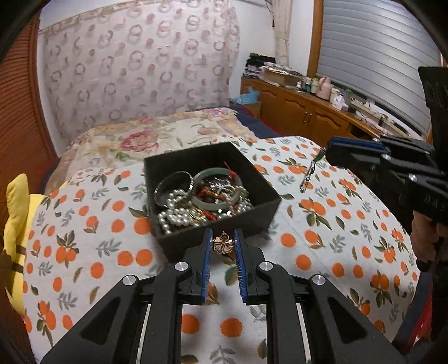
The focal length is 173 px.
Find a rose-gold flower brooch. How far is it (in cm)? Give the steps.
Location: (223, 244)
Opposite edges: (223, 232), (223, 255)
Size in pixels = 255 - 232 = 23 px
True size ≈ 1.8 cm
Distance = focal length × true size / size in pixels = 173 × 1.8 / 23 = 13.5 cm
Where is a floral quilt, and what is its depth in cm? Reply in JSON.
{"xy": [157, 137], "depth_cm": 97.0}
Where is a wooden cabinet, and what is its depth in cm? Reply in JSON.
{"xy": [307, 111], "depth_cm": 127.6}
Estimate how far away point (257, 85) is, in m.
1.73
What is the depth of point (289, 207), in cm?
24.3
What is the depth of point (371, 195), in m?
0.28
